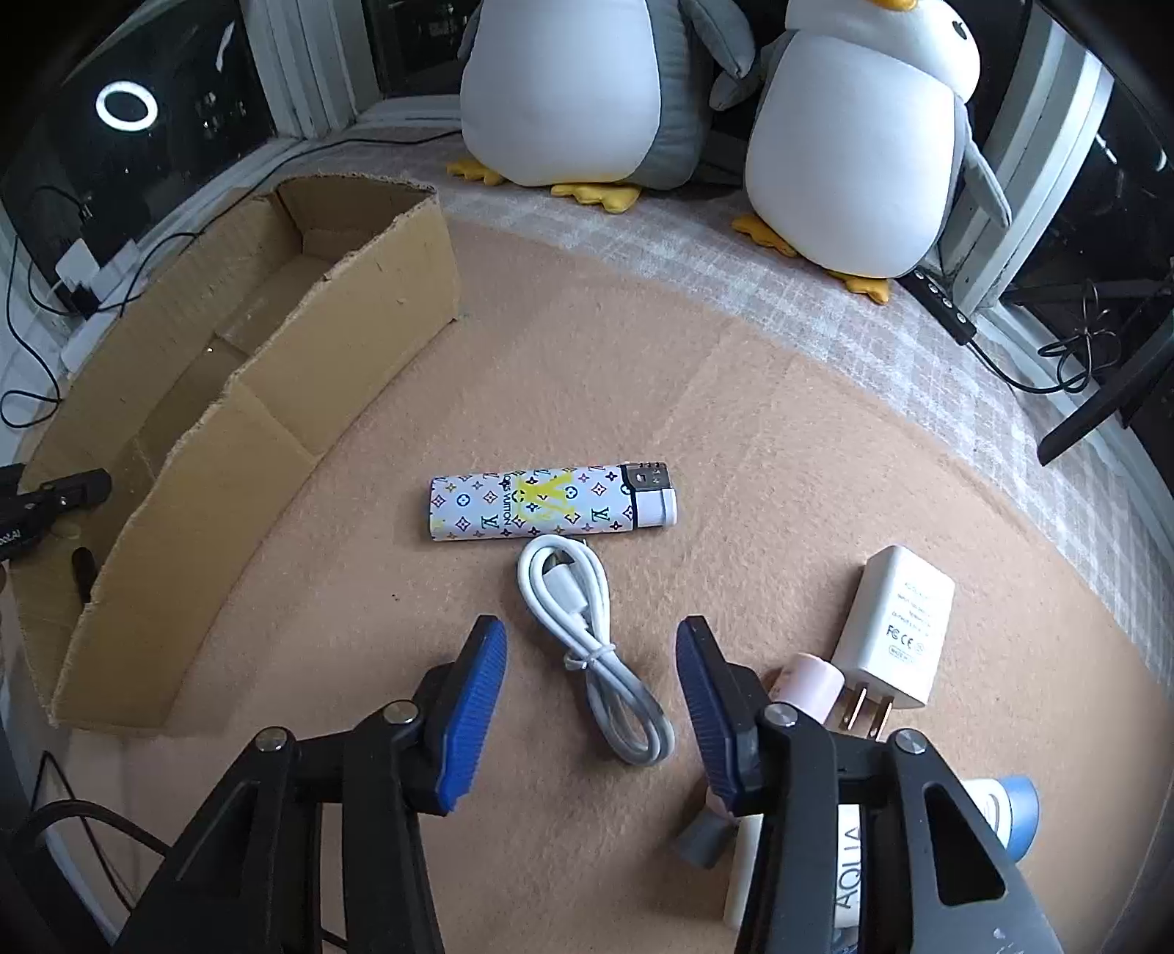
i need the depth for the white charger plug at (x=898, y=630) Answer: Roughly 115 millimeters
i need the depth for the pink tube at (x=803, y=679) Answer: Roughly 115 millimeters
i need the depth for the patterned white lighter at (x=544, y=505) Answer: Roughly 145 millimeters
i need the depth for the box at (x=241, y=411) Answer: Roughly 108 millimeters
